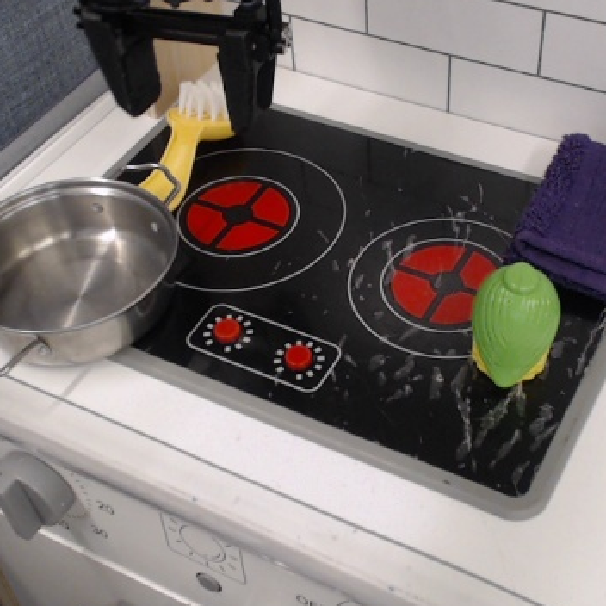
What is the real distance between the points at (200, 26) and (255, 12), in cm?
2.7
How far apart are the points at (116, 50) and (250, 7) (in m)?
0.066
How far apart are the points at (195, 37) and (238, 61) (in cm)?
2.7
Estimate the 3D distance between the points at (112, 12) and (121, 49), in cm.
1.6
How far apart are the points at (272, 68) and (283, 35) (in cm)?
2.7
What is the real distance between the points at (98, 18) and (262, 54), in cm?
7.3
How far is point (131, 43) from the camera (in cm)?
47.2
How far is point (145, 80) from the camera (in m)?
0.488
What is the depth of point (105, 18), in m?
0.456
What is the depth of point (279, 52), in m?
0.441
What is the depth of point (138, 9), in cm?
46.2
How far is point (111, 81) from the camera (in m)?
0.472
